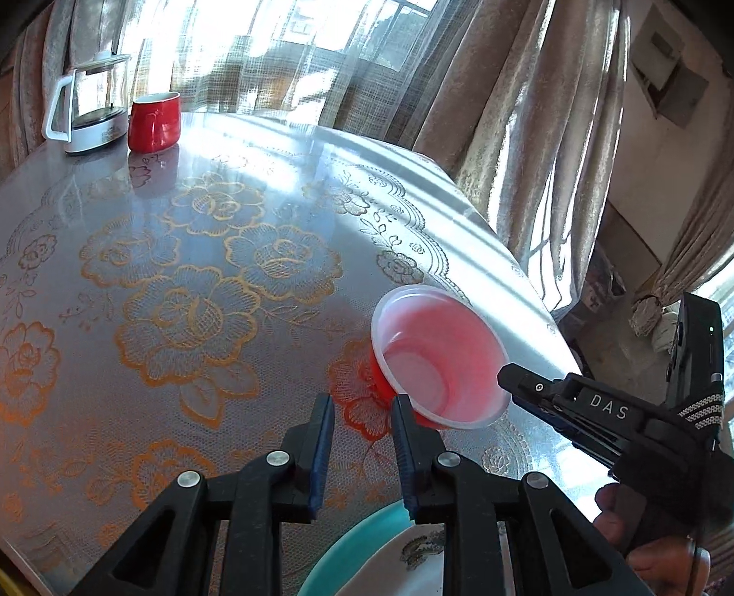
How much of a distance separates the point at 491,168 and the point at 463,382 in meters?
0.728

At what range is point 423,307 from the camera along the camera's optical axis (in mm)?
231

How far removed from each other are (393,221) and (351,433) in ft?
0.962

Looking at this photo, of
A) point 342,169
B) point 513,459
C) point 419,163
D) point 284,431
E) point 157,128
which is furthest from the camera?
point 419,163

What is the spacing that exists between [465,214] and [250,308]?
17.73 inches

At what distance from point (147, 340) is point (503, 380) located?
251mm

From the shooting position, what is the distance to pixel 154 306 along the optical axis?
0.610 ft

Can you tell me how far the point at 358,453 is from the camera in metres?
0.176

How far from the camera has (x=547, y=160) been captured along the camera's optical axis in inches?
27.31

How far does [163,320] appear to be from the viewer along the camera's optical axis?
0.182 meters

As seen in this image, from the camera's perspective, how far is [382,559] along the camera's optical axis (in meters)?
0.096

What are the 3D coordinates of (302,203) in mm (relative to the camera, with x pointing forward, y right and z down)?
(347, -79, -118)

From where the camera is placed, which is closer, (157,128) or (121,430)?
(121,430)

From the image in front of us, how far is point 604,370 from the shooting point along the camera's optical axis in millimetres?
1538

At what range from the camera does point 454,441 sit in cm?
20.7

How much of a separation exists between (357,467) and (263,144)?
49.2 cm

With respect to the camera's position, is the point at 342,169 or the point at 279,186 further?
the point at 342,169

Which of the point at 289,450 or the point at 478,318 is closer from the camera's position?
the point at 289,450

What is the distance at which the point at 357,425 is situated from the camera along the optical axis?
0.625ft

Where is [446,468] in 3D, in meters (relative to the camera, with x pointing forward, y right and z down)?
(0.069, 0.022, 0.046)

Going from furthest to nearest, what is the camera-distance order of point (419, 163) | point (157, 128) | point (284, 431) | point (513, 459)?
1. point (419, 163)
2. point (157, 128)
3. point (513, 459)
4. point (284, 431)

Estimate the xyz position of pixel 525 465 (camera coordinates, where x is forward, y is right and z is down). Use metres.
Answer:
(0.213, 0.150, 0.151)
